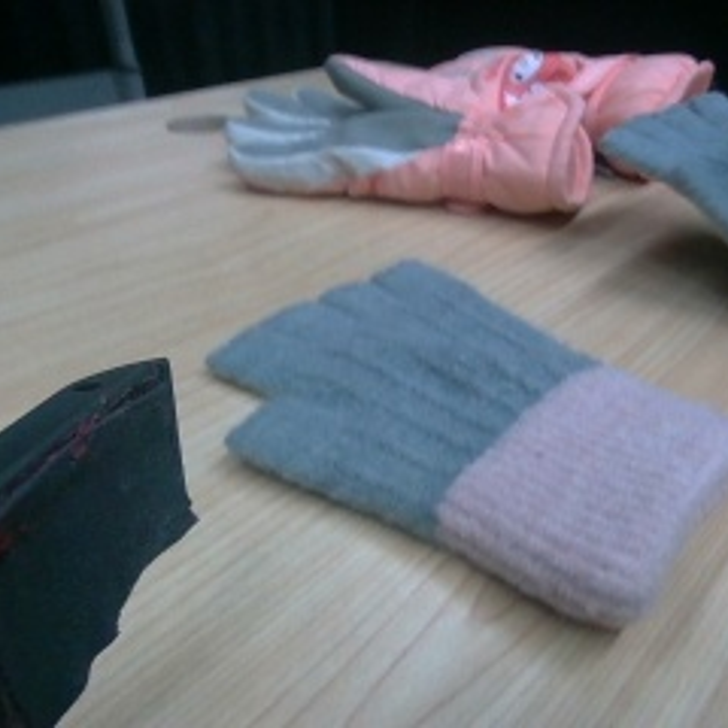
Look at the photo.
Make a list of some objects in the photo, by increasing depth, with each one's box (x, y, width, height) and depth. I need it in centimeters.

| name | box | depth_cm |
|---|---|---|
| pink and gray padded glove | [224, 82, 368, 130] | 30.4 |
| pink and gray padded glove | [328, 46, 385, 97] | 36.4 |

